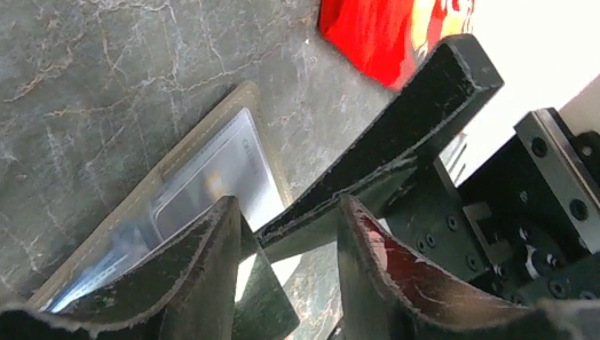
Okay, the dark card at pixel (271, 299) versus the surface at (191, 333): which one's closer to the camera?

the surface at (191, 333)

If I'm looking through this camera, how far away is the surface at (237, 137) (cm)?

approximately 20.3 centimeters

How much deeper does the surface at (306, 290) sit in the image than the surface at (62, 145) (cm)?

approximately 15.5 centimeters

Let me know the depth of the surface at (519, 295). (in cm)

approximately 16.2 centimeters

